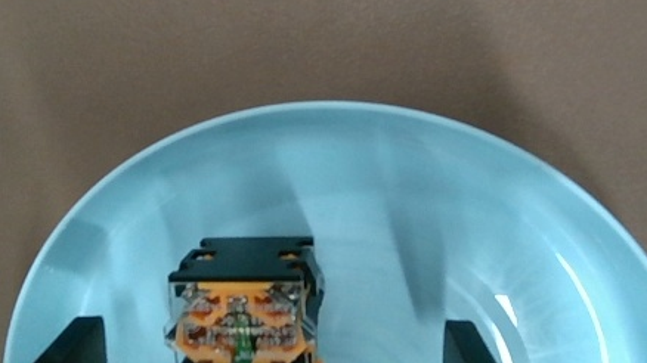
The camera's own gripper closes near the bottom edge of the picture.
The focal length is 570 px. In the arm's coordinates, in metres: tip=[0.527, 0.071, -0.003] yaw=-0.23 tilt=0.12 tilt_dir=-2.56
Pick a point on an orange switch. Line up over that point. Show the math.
Orange switch: pixel (244, 344)
Where the gripper would land: (274, 351)
Gap right in the picture ≈ -0.003 m
Gap up in the picture ≈ 0.015 m
Picture right, in the arm's axes = (cos(yaw), sin(yaw)) = (cos(-0.23), sin(-0.23)) = (0.974, -0.228)
Picture up, in the arm's axes = (-sin(yaw), cos(yaw)) = (0.228, 0.974)
Move = gap right × picture right + gap up × picture up = -0.003 × (0.974, -0.228) + 0.015 × (0.228, 0.974) = (0.000, 0.015) m
New position = tip + move = (0.527, 0.071) + (0.000, 0.015) = (0.527, 0.086) m
Distance to move = √(0.000² + 0.015²) = 0.015 m
Lined up already (within 0.02 m)? 0.015 < 0.02, so yes
